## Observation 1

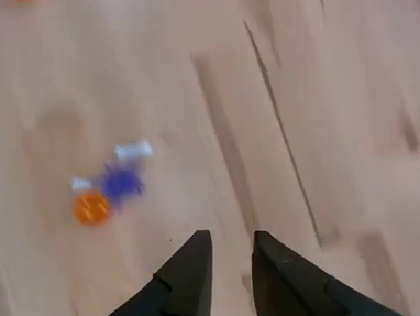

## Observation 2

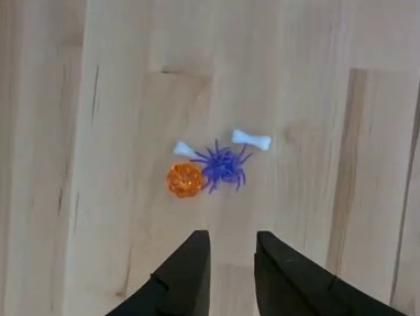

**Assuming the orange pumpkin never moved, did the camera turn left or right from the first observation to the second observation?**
left

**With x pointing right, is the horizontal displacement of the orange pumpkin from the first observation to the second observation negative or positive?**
positive

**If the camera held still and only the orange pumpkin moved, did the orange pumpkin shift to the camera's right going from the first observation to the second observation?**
yes

